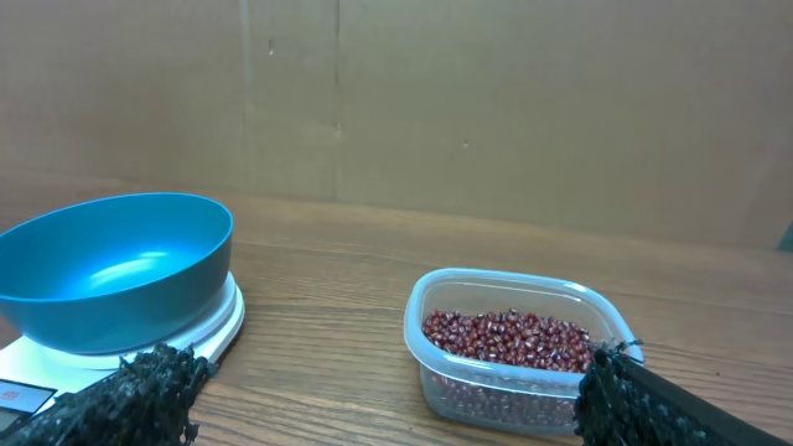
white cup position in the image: can't see any white cup
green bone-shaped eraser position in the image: not in view
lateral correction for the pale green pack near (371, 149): not in this picture
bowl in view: 1
